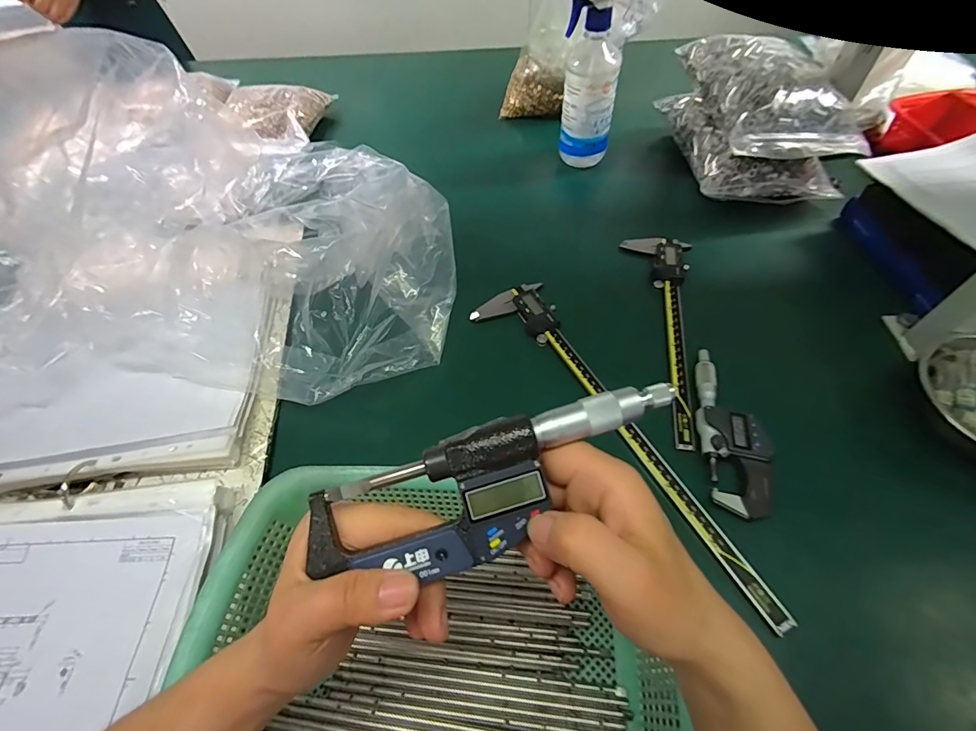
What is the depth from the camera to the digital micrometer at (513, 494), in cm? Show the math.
Edges: (307, 553), (672, 401)
Physical span parallel to the image plane ~ 17.5 cm
Apparent span = sqrt((672 - 307)**2 + (553 - 401)**2) = 395 px
Focal length ~ 440 px
Depth = focal length * physical span / apparent span = 440 * 17.5 / 395 = 19.5 cm
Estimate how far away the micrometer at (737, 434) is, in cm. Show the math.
Edges: (707, 350), (744, 519)
Physical span parallel to the image plane ~ 15.2 cm
Apparent span = sqrt((744 - 707)**2 + (519 - 350)**2) = 173 px
Depth = focal length * physical span / apparent span = 440 * 15.2 / 173 = 38.7 cm
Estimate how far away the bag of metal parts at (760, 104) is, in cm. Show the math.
Edges: (676, 50), (869, 153)
Physical span parallel to the image plane ~ 27.6 cm
Apparent span = sqrt((869 - 676)**2 + (153 - 50)**2) = 219 px
Depth = focal length * physical span / apparent span = 440 * 27.6 / 219 = 55.5 cm
